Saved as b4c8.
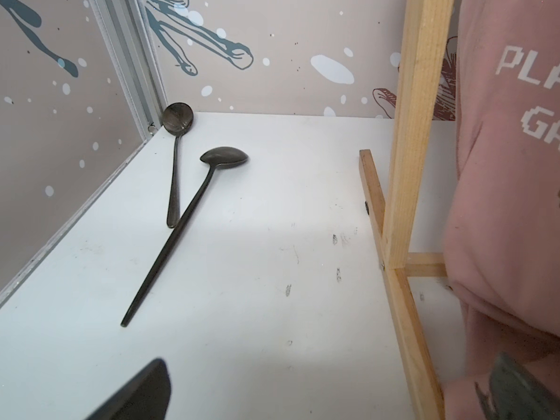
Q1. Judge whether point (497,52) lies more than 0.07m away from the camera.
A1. Yes

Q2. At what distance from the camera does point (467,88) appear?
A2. Roughly 0.170m

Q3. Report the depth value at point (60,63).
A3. Roughly 0.372m

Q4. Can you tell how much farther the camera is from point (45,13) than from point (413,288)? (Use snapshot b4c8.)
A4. Roughly 0.120m

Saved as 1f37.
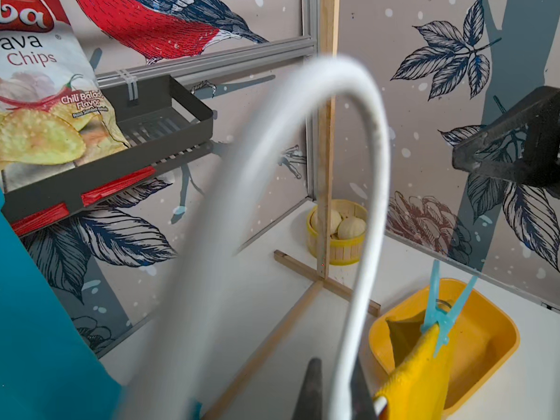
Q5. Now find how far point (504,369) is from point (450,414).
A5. Roughly 0.170m

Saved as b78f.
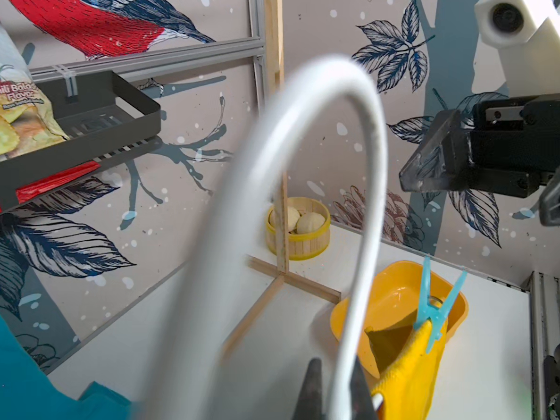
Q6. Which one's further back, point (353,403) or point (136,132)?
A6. Point (136,132)

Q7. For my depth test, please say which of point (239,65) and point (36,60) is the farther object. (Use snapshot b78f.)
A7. Point (239,65)

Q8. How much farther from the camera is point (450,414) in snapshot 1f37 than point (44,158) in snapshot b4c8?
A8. 0.071m

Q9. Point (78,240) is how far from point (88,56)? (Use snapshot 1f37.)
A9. Roughly 0.279m

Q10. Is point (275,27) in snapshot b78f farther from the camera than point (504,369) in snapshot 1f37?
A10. No

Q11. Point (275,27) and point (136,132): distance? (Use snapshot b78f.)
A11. Roughly 0.235m

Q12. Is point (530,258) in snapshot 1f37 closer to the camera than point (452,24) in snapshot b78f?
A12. No

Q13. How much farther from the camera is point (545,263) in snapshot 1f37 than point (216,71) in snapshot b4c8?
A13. 0.153m

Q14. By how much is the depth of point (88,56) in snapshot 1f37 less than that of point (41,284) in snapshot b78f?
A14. 0.102m

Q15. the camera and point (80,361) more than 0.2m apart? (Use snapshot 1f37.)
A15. Yes

